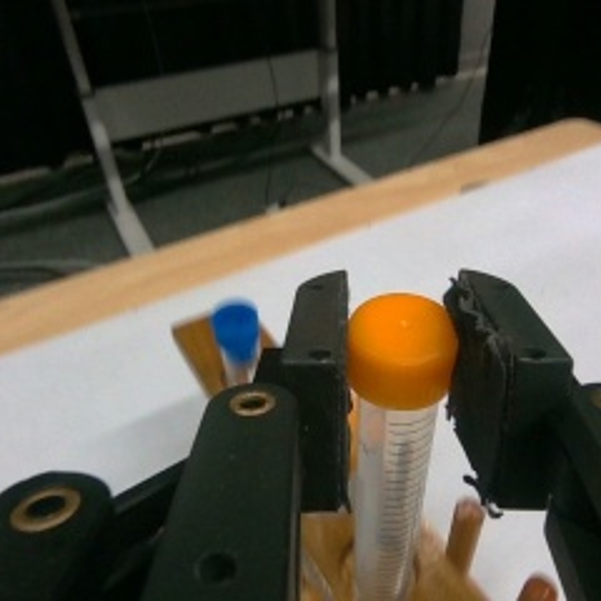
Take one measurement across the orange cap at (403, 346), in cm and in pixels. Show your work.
Actual size ≈ 1.9 cm
Endpoints: (403, 294), (403, 409)
Size in the image = 409 - 294 = 115 px
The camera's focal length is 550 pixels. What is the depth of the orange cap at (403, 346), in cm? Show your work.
Distance = focal length × actual size / size in the image = 550 × 1.9 / 115 = 9.1 cm
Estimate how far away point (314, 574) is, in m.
0.160
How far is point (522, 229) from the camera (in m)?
0.462
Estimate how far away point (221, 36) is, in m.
1.681
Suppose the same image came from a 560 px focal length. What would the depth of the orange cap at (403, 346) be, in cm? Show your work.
Distance = focal length × actual size / size in the image = 560 × 1.9 / 115 = 9.3 cm
